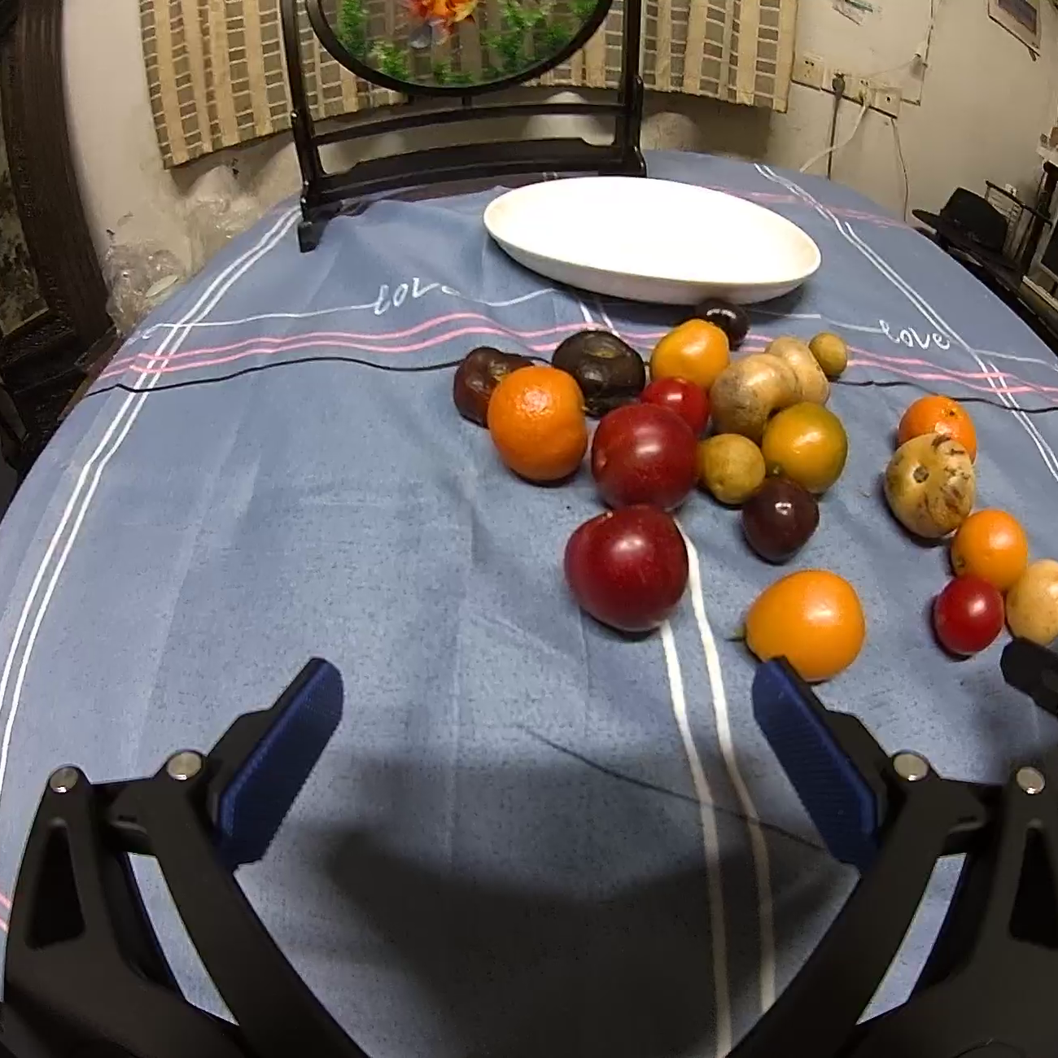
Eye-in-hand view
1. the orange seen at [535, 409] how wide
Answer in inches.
Around 1.4 in across.
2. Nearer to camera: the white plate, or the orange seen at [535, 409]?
The orange.
